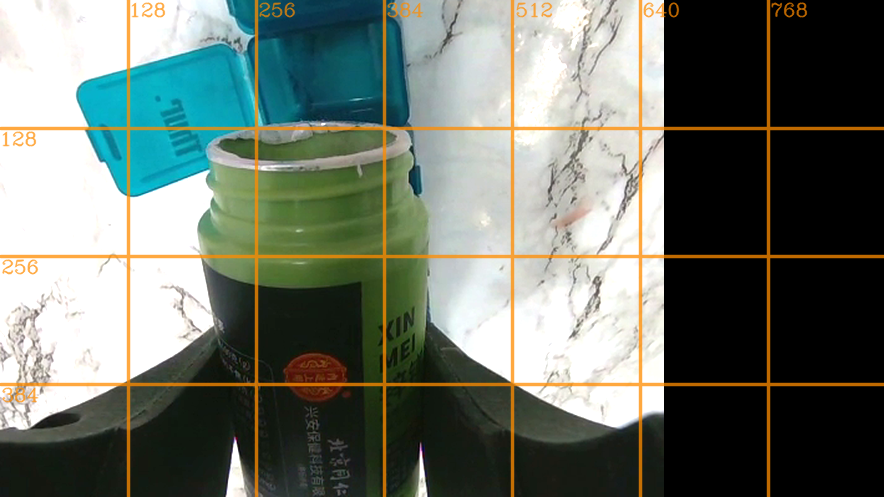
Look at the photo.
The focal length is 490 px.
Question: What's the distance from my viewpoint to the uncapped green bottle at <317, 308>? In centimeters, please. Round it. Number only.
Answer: 9

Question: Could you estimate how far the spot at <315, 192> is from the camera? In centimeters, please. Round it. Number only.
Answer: 8

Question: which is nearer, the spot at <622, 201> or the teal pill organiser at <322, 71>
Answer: teal pill organiser at <322, 71>

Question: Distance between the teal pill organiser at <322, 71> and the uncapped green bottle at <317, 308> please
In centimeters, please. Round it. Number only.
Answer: 7

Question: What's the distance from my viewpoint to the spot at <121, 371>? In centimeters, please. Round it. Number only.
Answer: 24

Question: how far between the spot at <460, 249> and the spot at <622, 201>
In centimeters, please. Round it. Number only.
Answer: 5

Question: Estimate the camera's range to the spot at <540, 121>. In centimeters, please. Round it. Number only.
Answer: 14

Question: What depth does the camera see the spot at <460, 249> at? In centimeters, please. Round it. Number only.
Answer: 17

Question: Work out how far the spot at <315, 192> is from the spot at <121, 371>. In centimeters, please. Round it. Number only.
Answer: 20

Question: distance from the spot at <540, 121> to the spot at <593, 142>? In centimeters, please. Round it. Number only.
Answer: 2

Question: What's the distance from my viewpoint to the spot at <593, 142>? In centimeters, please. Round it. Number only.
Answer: 14

